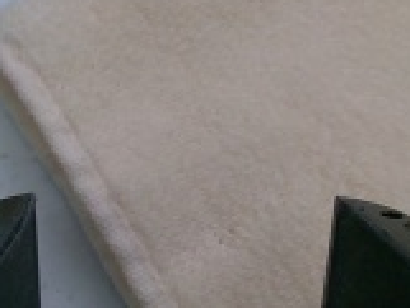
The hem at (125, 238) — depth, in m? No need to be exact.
0.13 m
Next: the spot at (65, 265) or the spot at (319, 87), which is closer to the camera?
The spot at (65, 265)
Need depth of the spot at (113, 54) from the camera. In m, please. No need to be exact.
0.15 m
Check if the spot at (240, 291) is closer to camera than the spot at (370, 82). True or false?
True
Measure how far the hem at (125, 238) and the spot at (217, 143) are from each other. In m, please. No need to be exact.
0.03 m
